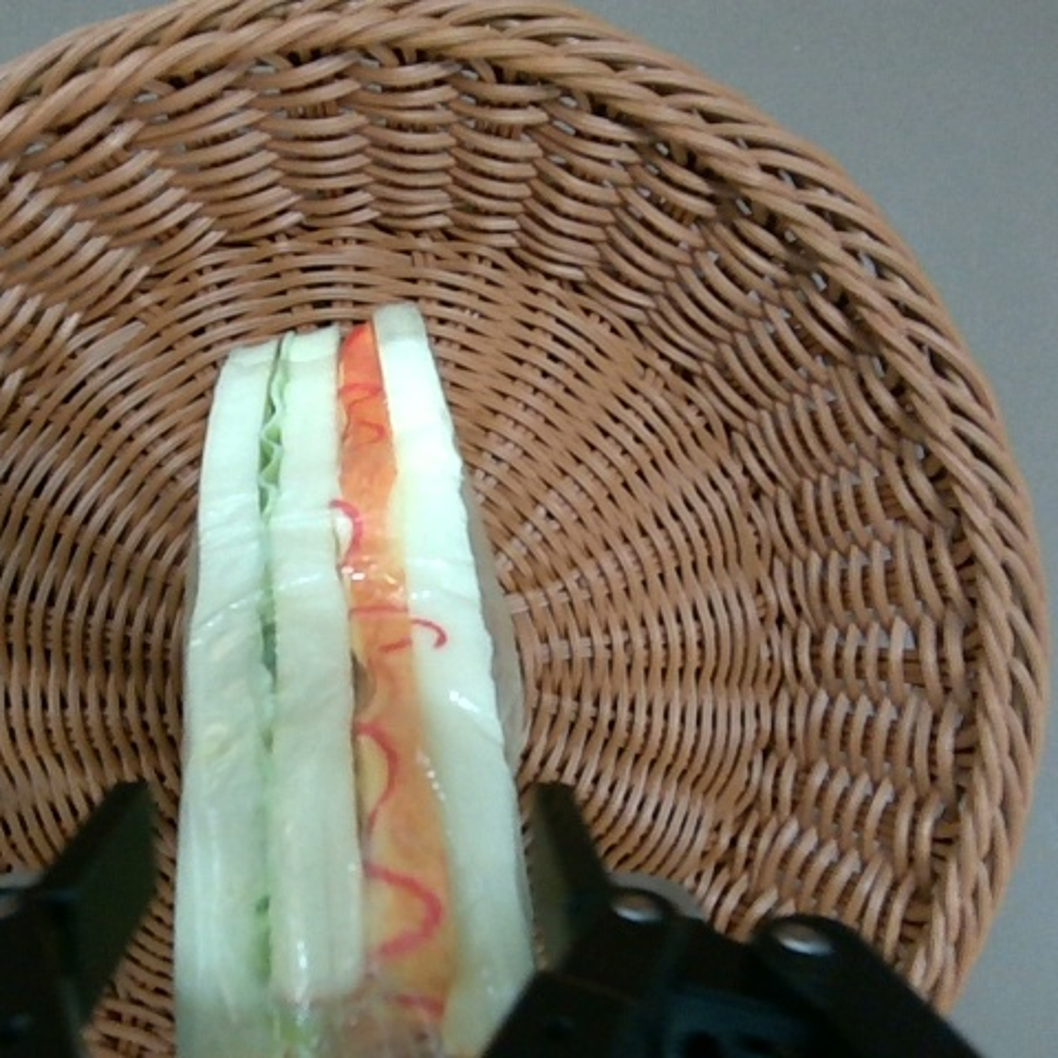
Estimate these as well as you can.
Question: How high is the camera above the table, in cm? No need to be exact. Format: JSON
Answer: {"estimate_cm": 23}

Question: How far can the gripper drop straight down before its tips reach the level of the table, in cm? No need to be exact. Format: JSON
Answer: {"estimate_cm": 7}

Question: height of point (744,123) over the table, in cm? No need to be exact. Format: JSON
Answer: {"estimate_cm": 6}

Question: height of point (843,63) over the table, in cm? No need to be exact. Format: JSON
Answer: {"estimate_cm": 0}

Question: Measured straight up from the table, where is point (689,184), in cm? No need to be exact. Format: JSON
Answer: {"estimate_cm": 5}

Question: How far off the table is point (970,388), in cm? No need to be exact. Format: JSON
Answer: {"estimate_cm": 6}

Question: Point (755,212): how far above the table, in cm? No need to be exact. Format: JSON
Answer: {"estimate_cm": 6}

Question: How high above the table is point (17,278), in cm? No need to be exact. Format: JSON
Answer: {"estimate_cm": 3}

